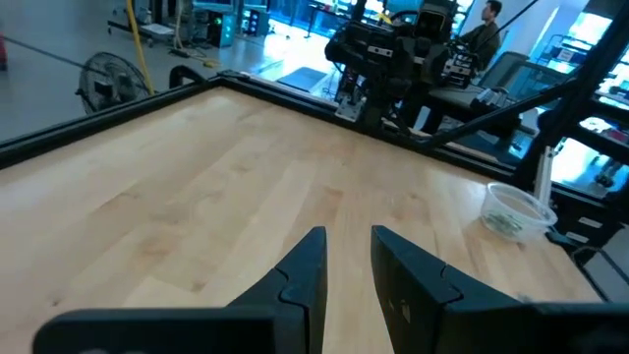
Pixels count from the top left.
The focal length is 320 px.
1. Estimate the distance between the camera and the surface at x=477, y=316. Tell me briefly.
I'd say 4.8 cm.
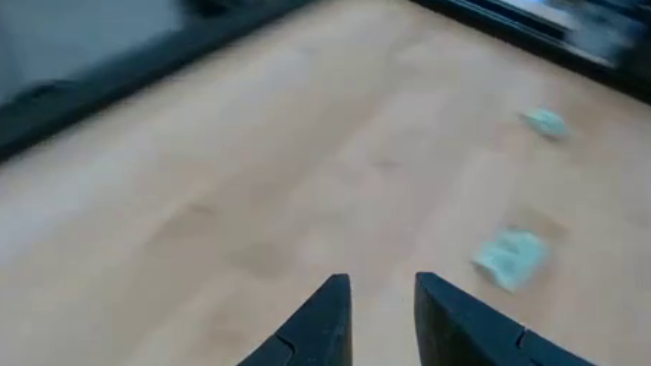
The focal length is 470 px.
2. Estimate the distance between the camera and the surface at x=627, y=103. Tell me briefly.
I'd say 53.3 cm.
